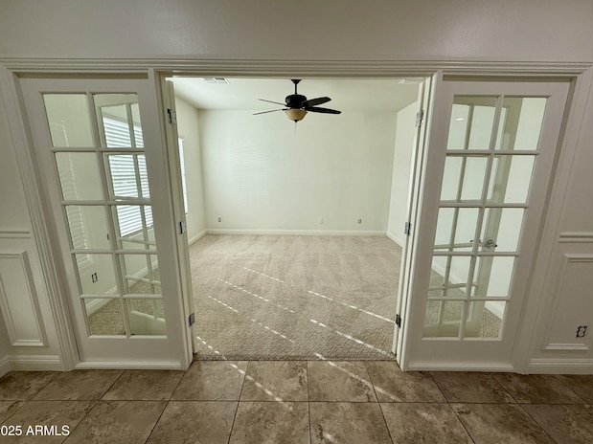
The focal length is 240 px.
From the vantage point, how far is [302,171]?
215 inches

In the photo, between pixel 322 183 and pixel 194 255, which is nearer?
pixel 194 255

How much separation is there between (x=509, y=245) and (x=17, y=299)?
362cm

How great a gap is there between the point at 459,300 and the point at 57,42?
10.3ft

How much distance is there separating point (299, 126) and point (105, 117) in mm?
4110

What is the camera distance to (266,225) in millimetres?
5734

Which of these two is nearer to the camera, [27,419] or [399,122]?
[27,419]

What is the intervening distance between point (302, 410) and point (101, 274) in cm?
185

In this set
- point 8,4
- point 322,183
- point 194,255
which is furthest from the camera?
point 322,183

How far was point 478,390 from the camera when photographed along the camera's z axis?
168cm

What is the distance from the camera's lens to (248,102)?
15.1ft

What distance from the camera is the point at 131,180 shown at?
1.68 metres

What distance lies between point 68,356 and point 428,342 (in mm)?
2778

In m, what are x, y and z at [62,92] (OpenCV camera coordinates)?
(-1.48, -0.82, 1.52)

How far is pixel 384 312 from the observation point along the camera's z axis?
2.64 m

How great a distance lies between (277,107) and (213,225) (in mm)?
3059

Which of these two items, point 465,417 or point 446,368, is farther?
point 446,368

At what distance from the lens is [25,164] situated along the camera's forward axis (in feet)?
5.10

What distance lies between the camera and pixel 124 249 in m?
1.76

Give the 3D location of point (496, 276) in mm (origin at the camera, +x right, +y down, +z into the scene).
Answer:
(1542, 417, 1816)

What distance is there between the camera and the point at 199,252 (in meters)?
4.57

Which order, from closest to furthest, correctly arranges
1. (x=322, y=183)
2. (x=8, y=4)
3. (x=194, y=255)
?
(x=8, y=4)
(x=194, y=255)
(x=322, y=183)

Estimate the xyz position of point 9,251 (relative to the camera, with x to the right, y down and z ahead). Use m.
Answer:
(-2.00, 0.20, 1.68)
